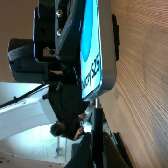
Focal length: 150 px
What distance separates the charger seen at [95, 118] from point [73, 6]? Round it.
3 in.
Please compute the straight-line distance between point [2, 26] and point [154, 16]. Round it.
24 in.
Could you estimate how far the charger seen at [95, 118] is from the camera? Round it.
4 in.
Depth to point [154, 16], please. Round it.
12 in.
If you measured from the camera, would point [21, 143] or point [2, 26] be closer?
Point [2, 26].
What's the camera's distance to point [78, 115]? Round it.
11 in.
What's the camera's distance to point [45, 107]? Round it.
10 in.
